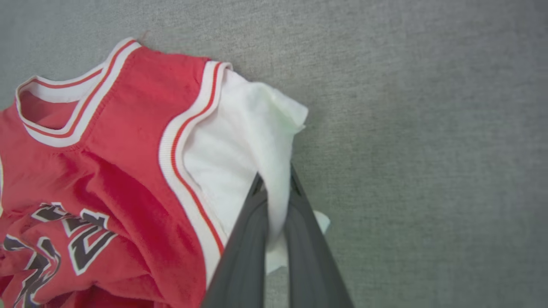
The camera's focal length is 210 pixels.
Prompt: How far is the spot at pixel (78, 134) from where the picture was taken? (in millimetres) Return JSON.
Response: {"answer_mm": 152}

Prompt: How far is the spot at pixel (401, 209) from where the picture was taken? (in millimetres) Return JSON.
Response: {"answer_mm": 109}

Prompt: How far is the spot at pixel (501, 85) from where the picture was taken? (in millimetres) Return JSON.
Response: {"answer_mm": 98}

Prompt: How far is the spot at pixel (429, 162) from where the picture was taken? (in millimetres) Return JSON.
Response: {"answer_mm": 106}

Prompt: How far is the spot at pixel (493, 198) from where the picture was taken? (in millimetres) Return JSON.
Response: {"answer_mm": 97}

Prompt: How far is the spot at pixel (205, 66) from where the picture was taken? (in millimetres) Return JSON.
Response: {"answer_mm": 133}

